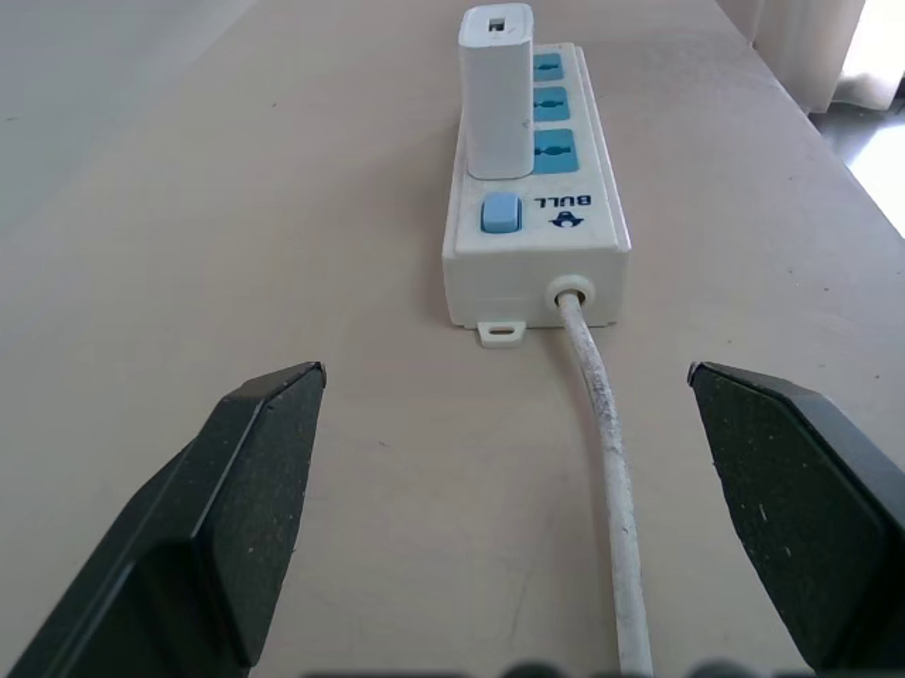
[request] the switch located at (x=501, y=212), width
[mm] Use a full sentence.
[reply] The breadth of the switch located at (x=501, y=212) is about 12 millimetres.
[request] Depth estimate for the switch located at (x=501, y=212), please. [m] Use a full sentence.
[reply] From the viewpoint of this photo, the switch located at (x=501, y=212) is 0.173 metres away.
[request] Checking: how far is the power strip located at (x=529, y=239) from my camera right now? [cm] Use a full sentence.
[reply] From the viewpoint of this photo, the power strip located at (x=529, y=239) is 16.7 centimetres away.
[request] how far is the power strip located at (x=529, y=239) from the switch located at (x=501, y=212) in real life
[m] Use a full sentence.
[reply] As the crow flies, the switch located at (x=501, y=212) to the power strip located at (x=529, y=239) is 0.014 metres.
